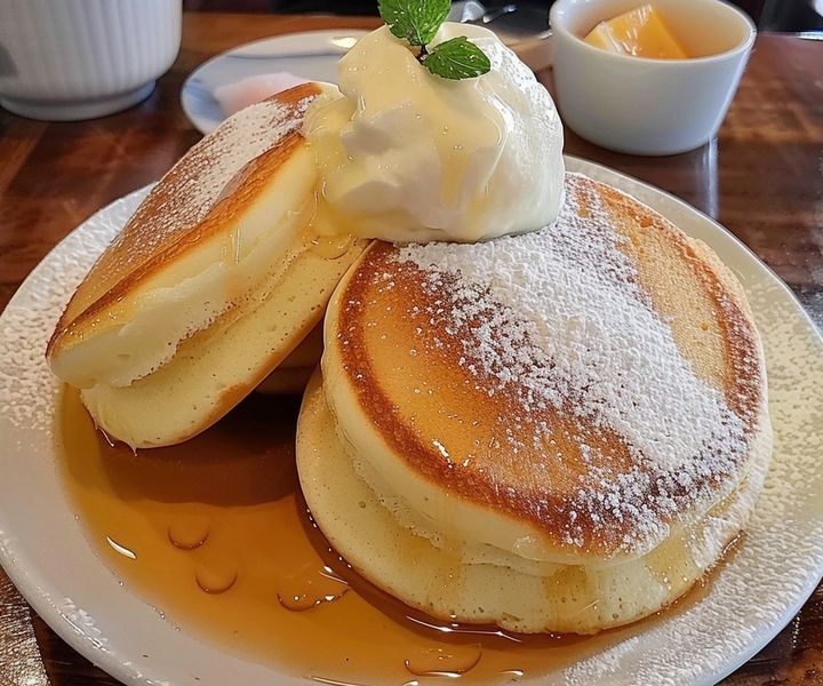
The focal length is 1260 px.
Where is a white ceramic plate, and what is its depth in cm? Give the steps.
Position in the image: (263, 61)
Endpoints: (181, 100), (366, 31)
Apparent size = sqrt((366 - 181)^2 + (100 - 31)^2) = 197 px
Real size: about 8.2 cm
Depth = focal length * real size / apparent size = 1260 * 8.2 / 197 = 52.4 cm
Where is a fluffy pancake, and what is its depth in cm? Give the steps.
Position in the image: (489, 568)
Endpoints: (314, 513), (688, 585)
Apparent size = sqrt((688 - 314)^2 + (585 - 513)^2) = 381 px
Real size: about 8.8 cm
Depth = focal length * real size / apparent size = 1260 * 8.8 / 381 = 29.1 cm
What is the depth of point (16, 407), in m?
0.329
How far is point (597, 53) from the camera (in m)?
0.473
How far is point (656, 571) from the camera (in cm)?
29.1
